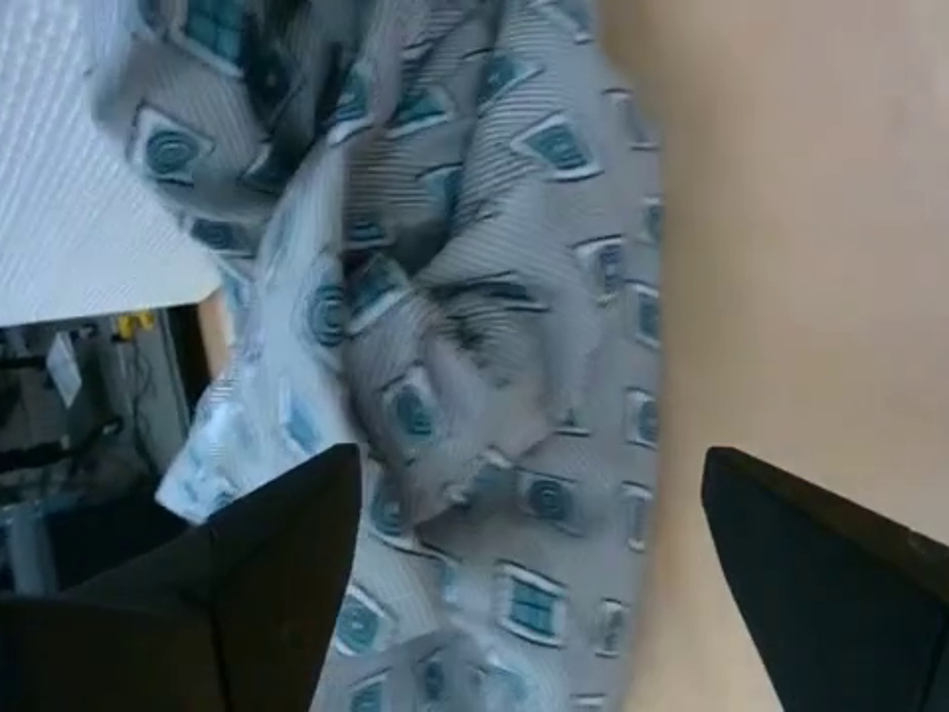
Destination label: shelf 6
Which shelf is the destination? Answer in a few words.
Shelf 6
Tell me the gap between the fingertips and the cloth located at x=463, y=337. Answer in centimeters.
3.7 cm
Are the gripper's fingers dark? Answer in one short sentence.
Yes, the gripper's fingers are dark.
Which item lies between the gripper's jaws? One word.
Cloth
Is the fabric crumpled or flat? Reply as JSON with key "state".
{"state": "crumpled"}
